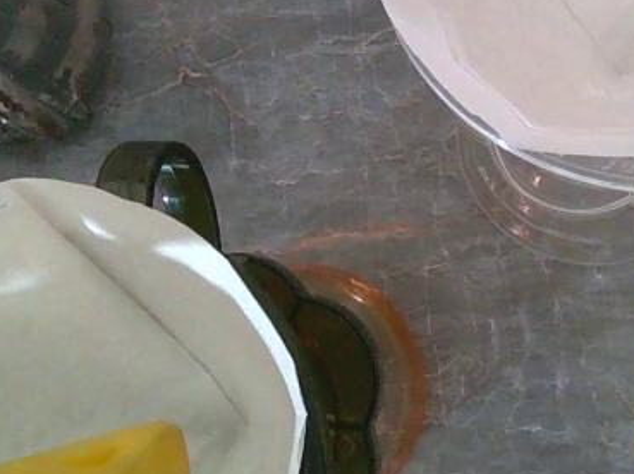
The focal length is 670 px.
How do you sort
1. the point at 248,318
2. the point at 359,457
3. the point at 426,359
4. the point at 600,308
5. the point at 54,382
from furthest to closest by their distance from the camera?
the point at 426,359
the point at 600,308
the point at 359,457
the point at 54,382
the point at 248,318

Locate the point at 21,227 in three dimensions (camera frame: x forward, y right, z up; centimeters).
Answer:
(13.7, -5.6, 0.2)

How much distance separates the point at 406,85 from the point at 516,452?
165 millimetres

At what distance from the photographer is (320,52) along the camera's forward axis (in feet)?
1.026

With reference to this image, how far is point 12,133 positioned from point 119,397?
0.732ft

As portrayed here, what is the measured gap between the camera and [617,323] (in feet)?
0.856

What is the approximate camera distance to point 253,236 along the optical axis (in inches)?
12.33

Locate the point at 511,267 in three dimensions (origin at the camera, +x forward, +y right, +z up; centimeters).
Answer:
(27.6, 8.2, -1.3)

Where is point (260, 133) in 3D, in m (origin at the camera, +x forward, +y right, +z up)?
(0.318, -0.025, 0.049)

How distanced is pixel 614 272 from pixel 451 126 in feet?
0.307

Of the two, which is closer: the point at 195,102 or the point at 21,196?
the point at 21,196

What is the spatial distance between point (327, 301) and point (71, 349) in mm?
80

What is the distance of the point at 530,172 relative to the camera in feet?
0.905

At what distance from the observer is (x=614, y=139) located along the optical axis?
94 millimetres

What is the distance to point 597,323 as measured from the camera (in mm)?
263

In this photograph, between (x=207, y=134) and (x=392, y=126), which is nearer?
(x=392, y=126)

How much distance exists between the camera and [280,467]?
0.404 ft

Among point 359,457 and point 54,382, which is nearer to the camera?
point 54,382

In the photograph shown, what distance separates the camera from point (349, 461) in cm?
19.7

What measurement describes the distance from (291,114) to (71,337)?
0.189 m

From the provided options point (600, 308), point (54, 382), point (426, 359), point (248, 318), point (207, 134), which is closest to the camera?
point (248, 318)

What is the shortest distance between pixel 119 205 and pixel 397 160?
0.601ft

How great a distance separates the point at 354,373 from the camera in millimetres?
199
